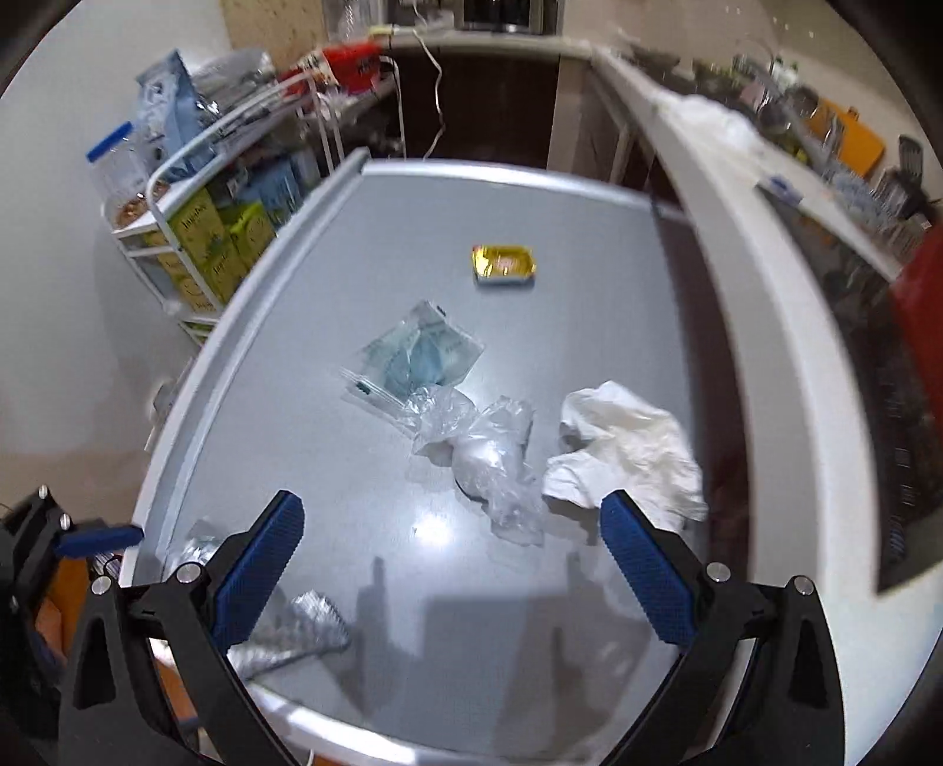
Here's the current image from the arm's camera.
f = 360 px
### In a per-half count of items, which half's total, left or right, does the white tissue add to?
right

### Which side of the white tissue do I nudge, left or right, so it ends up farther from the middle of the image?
left

